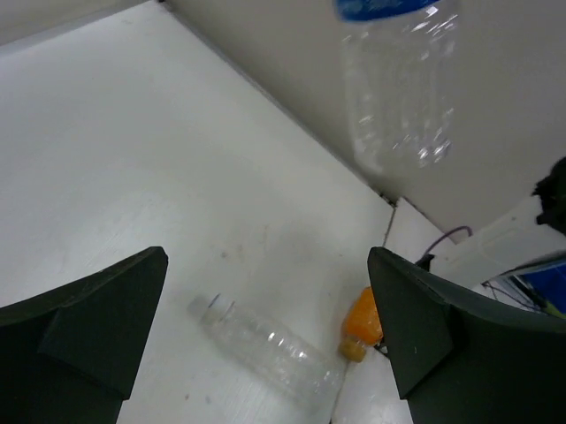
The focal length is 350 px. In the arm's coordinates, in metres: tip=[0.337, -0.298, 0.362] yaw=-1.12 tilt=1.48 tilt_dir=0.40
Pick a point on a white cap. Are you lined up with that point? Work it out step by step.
White cap: pixel (203, 309)
Where the gripper would land, going straight down: (138, 371)
Offset right in the picture ≈ 0.068 m
Offset up in the picture ≈ 0.085 m
Picture right, in the arm's axes = (cos(yaw), sin(yaw)) = (cos(-1.12), sin(-1.12)) = (0.436, -0.900)
Picture up, in the arm's axes = (-sin(yaw), cos(yaw)) = (0.900, 0.436)
Move = offset right · picture right + offset up · picture up = 0.068 · (0.436, -0.900) + 0.085 · (0.900, 0.436) = (0.106, -0.024) m
Goal = tip + move = (0.337, -0.298) + (0.106, -0.024) = (0.443, -0.322) m
Distance to move = √(0.106² + (-0.024)²) = 0.109 m
Lined up (within 0.02 m)? 0.109 ≥ 0.02, so no
